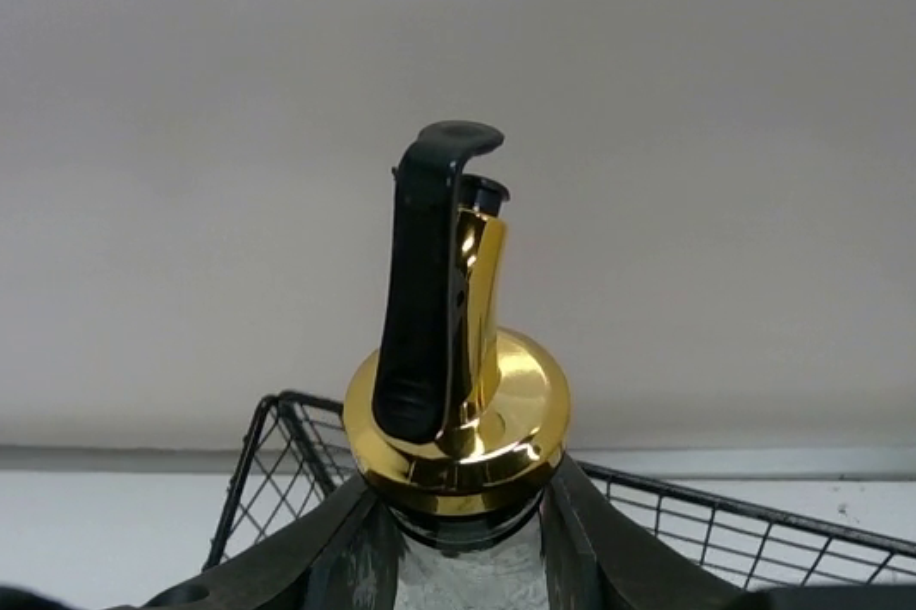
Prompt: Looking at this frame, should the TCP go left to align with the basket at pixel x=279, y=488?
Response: Yes

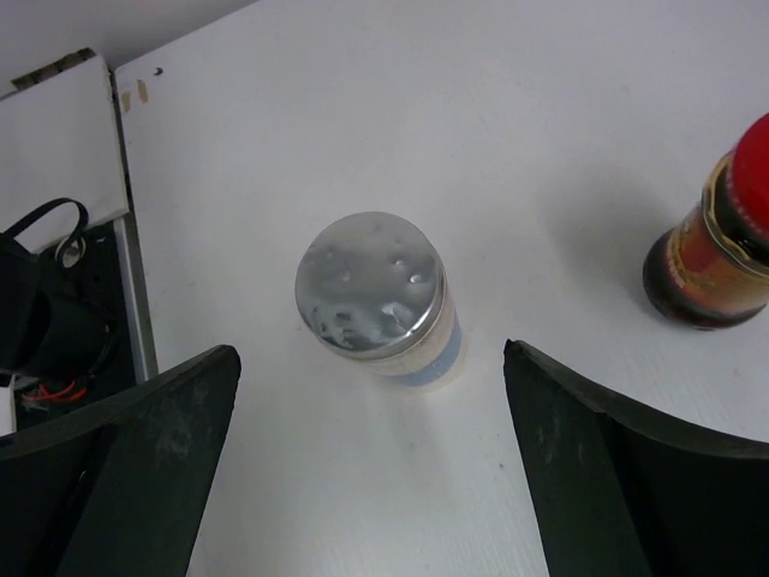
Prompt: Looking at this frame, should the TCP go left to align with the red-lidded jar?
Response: No

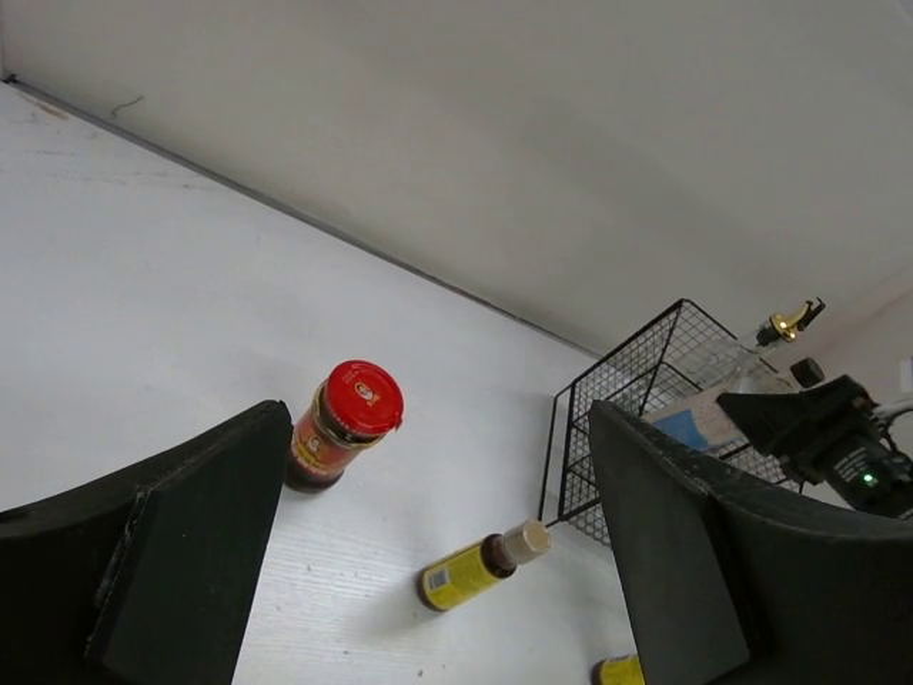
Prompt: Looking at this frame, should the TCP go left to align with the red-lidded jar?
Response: Yes

